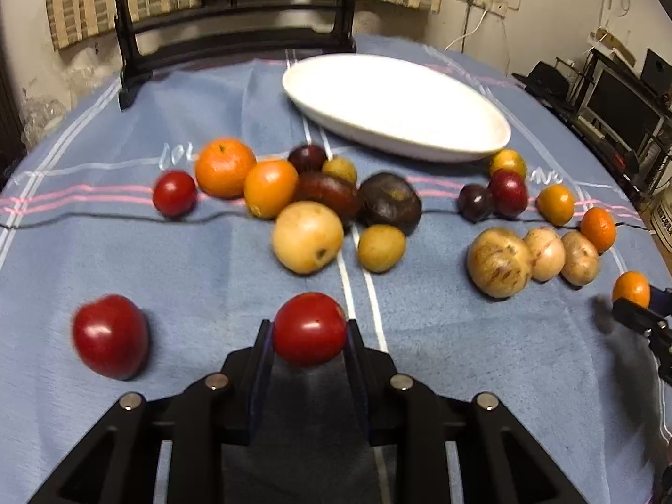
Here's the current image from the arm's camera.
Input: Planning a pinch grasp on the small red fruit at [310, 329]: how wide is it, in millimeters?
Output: 28 millimeters
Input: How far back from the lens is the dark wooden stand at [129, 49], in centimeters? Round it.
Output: 29 centimeters
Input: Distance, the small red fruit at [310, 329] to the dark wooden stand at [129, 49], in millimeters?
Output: 472 millimeters
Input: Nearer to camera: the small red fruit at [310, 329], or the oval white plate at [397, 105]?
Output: The small red fruit
